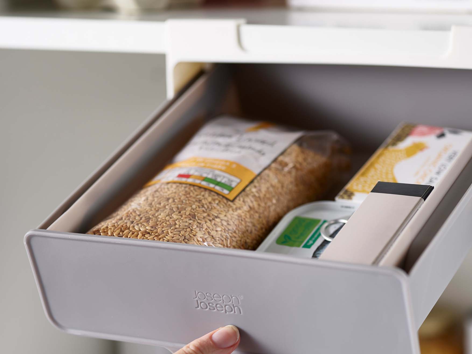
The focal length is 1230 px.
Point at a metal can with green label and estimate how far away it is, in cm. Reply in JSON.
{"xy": [309, 229], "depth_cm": 71.7}
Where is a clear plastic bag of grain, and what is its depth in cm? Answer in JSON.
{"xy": [230, 184], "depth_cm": 71.7}
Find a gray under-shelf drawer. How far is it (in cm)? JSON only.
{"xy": [265, 280], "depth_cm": 63.1}
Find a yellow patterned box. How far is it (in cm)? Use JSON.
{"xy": [409, 159], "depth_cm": 74.9}
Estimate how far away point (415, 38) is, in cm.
72.2
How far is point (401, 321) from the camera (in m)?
0.614
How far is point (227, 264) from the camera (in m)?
0.631
